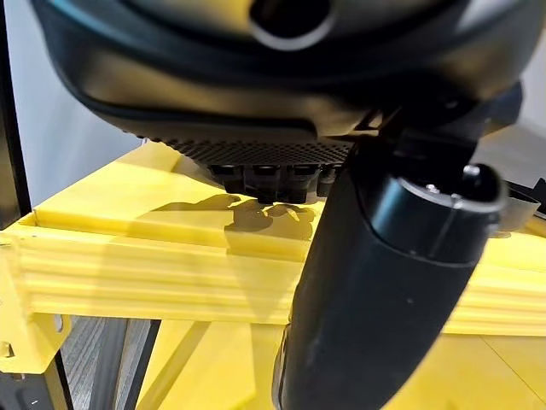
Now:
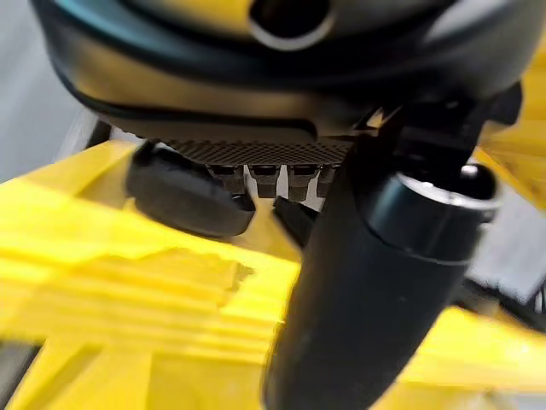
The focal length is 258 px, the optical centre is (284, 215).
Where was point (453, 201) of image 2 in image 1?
on the gripper
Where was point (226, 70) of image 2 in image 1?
on the gripper
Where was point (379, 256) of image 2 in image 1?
on the gripper
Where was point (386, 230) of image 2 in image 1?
on the gripper
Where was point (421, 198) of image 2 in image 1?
on the gripper
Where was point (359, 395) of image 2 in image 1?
on the gripper
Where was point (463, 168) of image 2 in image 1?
on the gripper
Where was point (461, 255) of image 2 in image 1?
on the gripper
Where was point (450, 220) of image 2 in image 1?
on the gripper
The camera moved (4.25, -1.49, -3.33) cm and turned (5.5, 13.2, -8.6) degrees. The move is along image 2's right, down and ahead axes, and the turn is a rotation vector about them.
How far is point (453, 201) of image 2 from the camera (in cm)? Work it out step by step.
Same point in image 1: it moves with the camera, so can't triangulate
Depth ≈ 4.5 cm
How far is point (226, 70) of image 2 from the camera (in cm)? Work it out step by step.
Same point in image 1: it moves with the camera, so can't triangulate
Depth ≈ 4.5 cm
